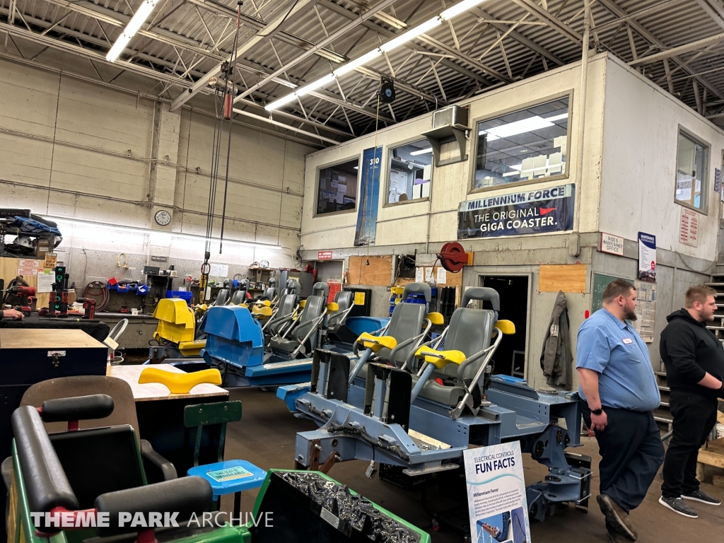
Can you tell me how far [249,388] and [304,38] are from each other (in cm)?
559

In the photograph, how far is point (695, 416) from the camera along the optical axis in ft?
11.6

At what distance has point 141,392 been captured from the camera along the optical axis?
2453 millimetres

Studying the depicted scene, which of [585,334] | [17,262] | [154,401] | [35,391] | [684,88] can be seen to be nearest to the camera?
[35,391]

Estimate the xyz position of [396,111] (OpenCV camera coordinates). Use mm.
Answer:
(742, -3467, 10305)

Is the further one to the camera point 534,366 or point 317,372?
point 534,366

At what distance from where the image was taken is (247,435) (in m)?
4.59

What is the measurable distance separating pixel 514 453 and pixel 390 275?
6492 millimetres

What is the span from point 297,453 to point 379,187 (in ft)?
25.1

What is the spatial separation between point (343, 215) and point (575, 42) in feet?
18.6

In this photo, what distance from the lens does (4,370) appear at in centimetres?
213

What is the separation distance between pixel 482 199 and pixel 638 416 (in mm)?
5177

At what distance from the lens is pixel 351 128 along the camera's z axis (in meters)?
10.9

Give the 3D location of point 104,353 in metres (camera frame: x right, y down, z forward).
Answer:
(-1.29, 0.41, 2.38)

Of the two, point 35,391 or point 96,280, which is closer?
point 35,391

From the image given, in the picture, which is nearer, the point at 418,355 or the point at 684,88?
the point at 418,355

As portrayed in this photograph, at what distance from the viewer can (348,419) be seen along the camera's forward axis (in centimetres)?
298

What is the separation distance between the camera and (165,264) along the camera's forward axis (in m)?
9.98

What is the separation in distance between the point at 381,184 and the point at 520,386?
268 inches

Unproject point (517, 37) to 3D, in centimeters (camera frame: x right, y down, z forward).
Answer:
(228, -341, 695)

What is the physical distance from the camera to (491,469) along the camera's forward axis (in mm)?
2604

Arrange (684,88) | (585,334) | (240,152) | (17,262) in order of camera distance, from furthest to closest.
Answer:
(240,152)
(684,88)
(17,262)
(585,334)

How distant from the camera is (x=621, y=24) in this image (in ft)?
21.1
